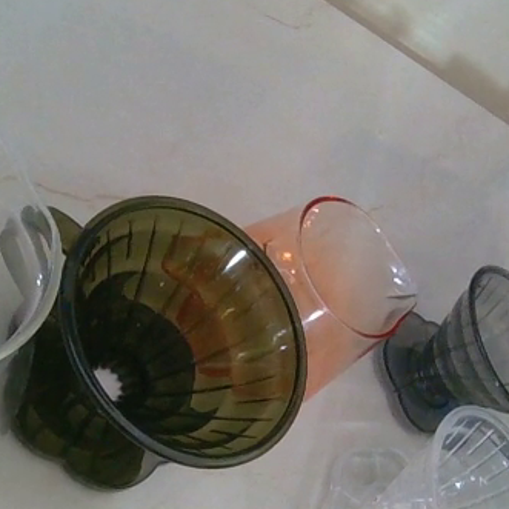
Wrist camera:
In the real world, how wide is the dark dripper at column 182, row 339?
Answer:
Around 4.7 in, I'd say.
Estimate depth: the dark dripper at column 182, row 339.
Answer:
Estimated at 10.9 in.
